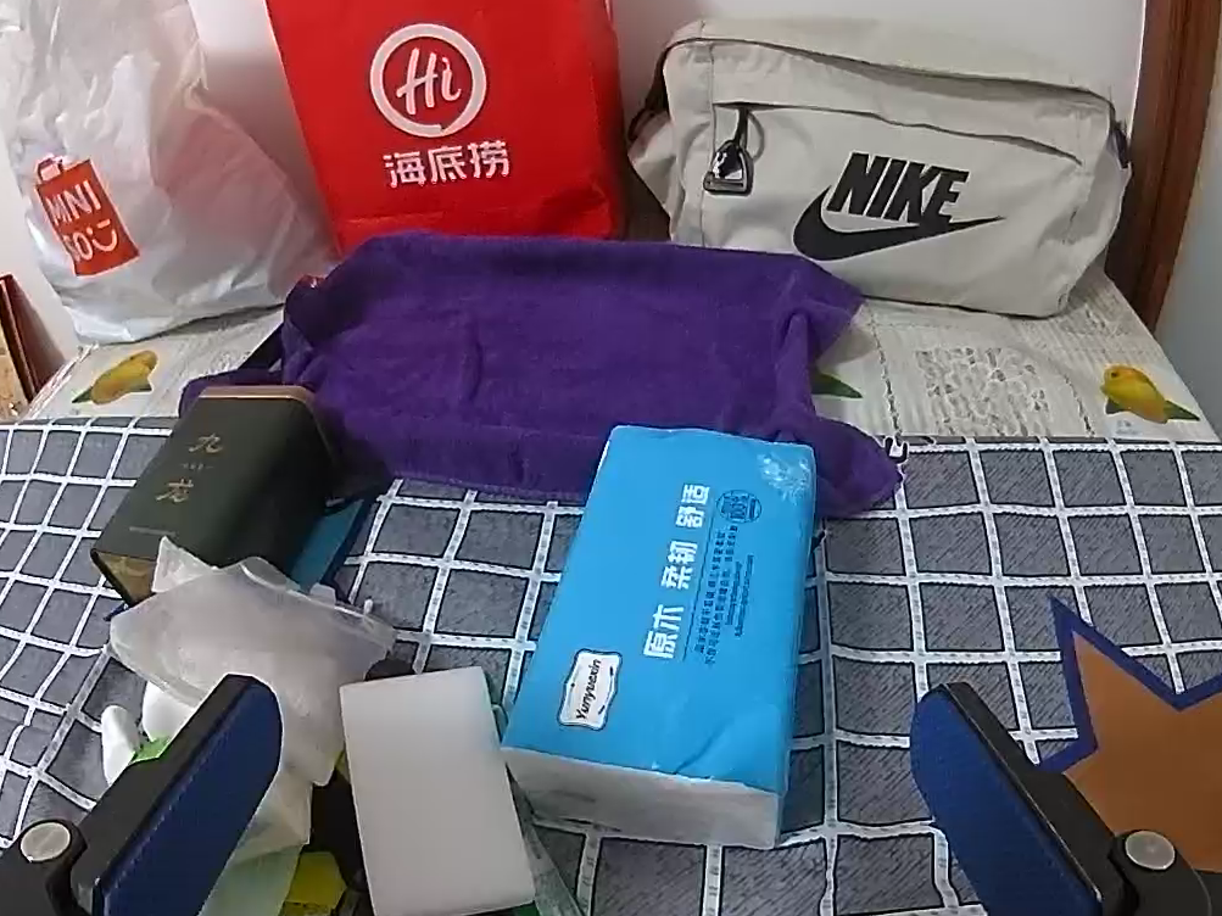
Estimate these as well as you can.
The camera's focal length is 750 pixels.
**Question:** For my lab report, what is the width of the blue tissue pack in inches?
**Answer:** 3.3

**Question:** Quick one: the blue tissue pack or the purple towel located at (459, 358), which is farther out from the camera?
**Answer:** purple towel

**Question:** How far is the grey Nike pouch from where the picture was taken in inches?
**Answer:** 16.7

